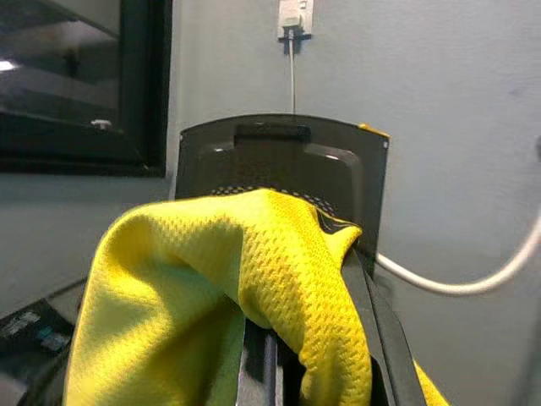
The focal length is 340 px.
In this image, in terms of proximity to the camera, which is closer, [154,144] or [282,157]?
[282,157]

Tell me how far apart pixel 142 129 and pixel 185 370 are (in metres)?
0.866

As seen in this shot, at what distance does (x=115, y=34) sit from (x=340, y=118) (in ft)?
1.822

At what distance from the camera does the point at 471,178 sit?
65.7cm

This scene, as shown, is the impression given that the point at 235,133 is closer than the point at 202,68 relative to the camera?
Yes

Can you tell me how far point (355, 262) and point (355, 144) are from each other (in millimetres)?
521

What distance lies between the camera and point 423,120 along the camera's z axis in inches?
27.18

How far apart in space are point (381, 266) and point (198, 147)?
0.422m

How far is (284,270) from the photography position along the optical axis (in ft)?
0.201

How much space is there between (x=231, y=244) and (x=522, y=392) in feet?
2.658

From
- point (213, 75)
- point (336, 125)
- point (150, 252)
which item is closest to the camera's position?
point (150, 252)

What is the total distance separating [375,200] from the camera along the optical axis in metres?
0.572

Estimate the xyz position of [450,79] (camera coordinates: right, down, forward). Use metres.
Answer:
(0.354, -0.232, 0.669)

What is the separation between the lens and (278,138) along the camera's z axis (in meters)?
0.631

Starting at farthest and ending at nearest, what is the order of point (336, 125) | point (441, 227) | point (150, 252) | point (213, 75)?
point (213, 75) → point (441, 227) → point (336, 125) → point (150, 252)

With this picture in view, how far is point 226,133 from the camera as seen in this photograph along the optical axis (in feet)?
2.211

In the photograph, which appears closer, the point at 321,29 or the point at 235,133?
the point at 235,133

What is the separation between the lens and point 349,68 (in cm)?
74.4

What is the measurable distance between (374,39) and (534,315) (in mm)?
618

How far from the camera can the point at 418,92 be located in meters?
0.693

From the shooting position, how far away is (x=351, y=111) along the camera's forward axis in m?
0.746

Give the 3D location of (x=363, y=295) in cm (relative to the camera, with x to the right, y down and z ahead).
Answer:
(2.0, 2.1, 7.5)

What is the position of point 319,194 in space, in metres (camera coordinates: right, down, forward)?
(0.089, -0.006, 0.614)
